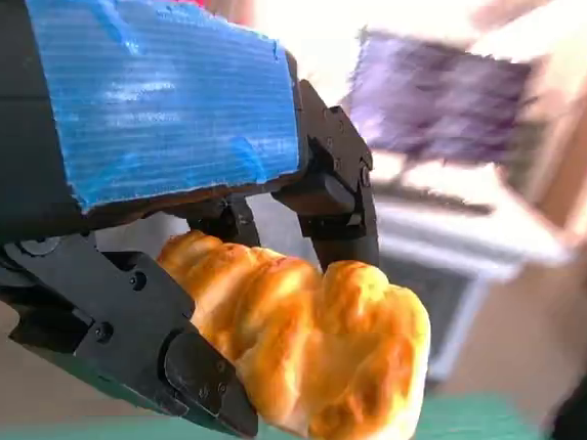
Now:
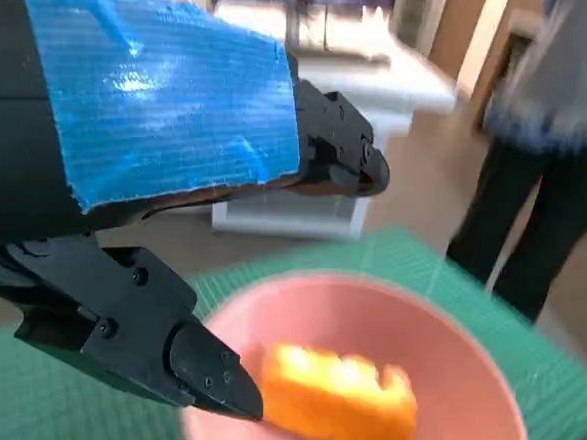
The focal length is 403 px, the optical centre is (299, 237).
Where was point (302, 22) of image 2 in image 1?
[410, 166]
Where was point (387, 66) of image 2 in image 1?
[489, 213]
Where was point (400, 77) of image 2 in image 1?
[501, 223]
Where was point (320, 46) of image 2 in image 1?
[424, 190]
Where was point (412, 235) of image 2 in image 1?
[507, 408]
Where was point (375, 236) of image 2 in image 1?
[465, 401]
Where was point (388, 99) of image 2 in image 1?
[489, 248]
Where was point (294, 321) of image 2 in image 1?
out of view
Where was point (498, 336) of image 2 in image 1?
out of view
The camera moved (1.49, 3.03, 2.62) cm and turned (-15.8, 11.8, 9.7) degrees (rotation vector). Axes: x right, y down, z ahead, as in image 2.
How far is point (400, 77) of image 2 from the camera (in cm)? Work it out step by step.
Same point in image 1: (501, 223)
Lens distortion: small
Without the rotation = (501, 223) rotated by (15.8, -11.8, -9.7) degrees = (400, 86)
Disparity in y = 86 - 77 = 9 px, too small to triangulate
Depth by eye ~ 109.8 cm
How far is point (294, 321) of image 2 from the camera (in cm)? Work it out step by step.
Same point in image 1: out of view, so can't triangulate
Depth by eye ~ 30.9 cm
